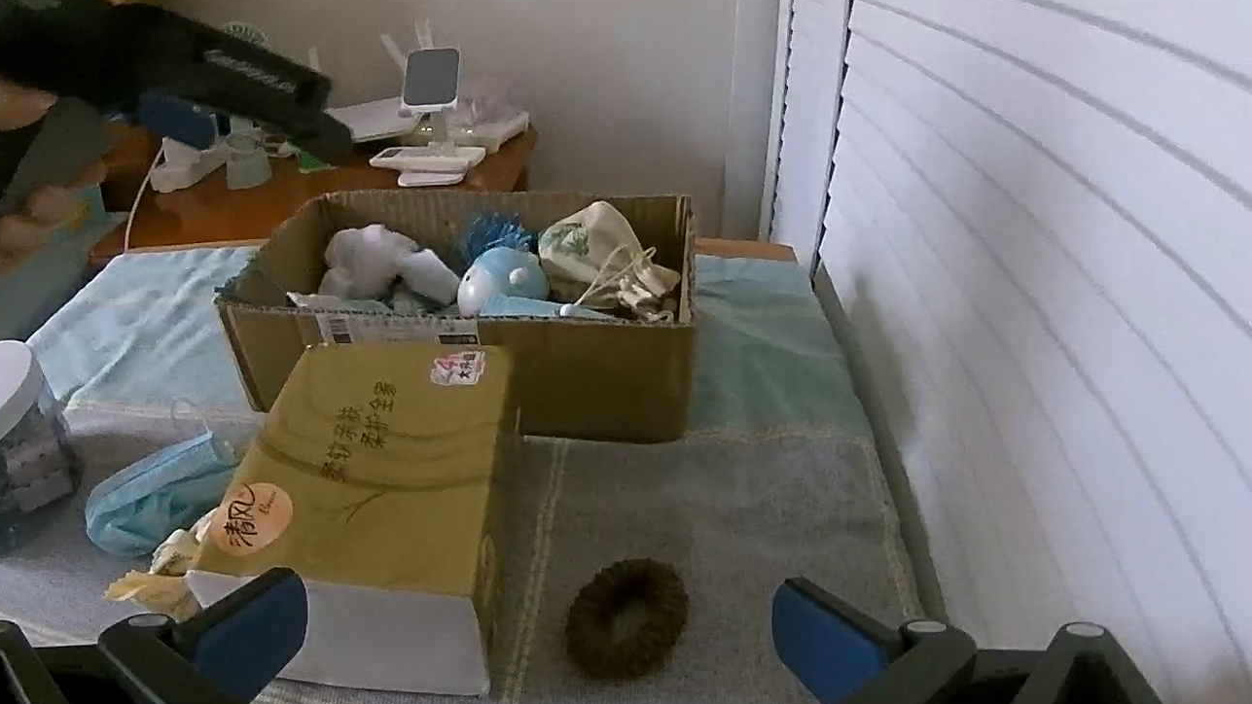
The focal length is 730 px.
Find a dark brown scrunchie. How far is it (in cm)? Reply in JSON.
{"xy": [628, 618], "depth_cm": 25.1}
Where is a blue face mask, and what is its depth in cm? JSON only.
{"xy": [155, 495], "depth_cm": 28.3}
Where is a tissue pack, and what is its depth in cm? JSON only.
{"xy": [383, 495], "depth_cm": 23.2}
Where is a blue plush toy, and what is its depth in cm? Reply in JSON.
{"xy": [505, 281], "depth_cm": 37.4}
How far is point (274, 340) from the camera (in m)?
0.33
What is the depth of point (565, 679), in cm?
24.1
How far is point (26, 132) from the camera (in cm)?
17.7
